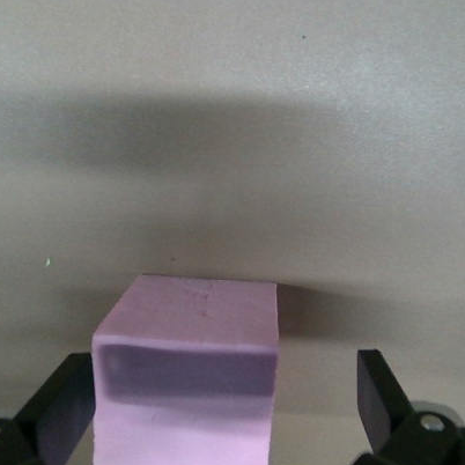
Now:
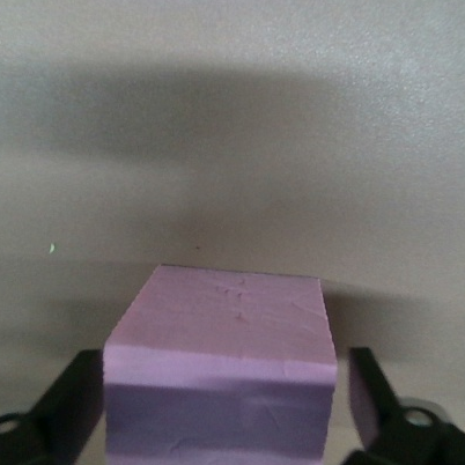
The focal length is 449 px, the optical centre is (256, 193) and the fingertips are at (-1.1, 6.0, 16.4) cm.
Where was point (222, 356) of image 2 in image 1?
[187, 342]
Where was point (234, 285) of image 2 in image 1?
[202, 289]
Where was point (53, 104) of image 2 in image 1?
[49, 127]
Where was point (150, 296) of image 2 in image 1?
[132, 299]
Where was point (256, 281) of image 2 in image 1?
[221, 286]
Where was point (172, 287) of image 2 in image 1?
[150, 291]
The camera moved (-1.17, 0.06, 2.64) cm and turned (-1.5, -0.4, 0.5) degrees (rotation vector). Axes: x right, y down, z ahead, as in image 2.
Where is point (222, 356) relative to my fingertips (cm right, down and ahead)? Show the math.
Match in image 1: (187, 342)
Lens distortion: small
Corrected for the turn = (187, 342) rotated by (1.5, 0.4, -0.5) degrees = (192, 329)
Disparity in x = 192 - 222 = -30 px
Pixels from centre = 192 - 256 = -64 px
Depth = (focal length · move right - pixels from centre · move ahead) / disparity = (449 · (-1.17) - (-64) · 2.64) / (-30) = (-525.33 - (-168.96)) / (-30) = -356.37 / (-30) = 11.9 cm
Right of the camera = (x - centre x) · depth / focal length = (222 - 256) · 11.9 / 449 = -0.9 cm
Down from the camera = (y - centre y) · depth / focal length = (356 - 193) · 11.9 / 449 = 4.3 cm
Offset = (right, down, depth) - fingertips = (-0.9, 4.3, 11.9) - (-1.1, 6.0, 16.4) = (0.2, -1.7, -4.5) cm
Between the fingers? no
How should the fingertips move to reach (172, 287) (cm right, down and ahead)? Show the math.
Match in image 1: (150, 291)
Lens distortion: small
Corrected for the turn = (150, 291) rotated by (1.5, 0.4, -0.5) degrees = (155, 280)
Disparity in x = 155 - 172 = -17 px
Pixels from centre = 155 - 256 = -101 px
Depth = (focal length · move right - pixels from centre · move ahead) / disparity = (449 · (-1.17) - (-101) · 2.64) / (-17) = (-525.33 - (-266.64)) / (-17) = -258.69 / (-17) = 15.2 cm
Right of the camera = (x - centre x) · depth / focal length = (172 - 256) · 15.2 / 449 = -2.8 cm
Down from the camera = (y - centre y) · depth / focal length = (287 - 193) · 15.2 / 449 = 3.2 cm
Offset = (right, down, depth) - fingertips = (-2.8, 3.2, 15.2) - (-1.1, 6.0, 16.4) = (-1.7, -2.8, -1.2) cm
Between the fingers? no
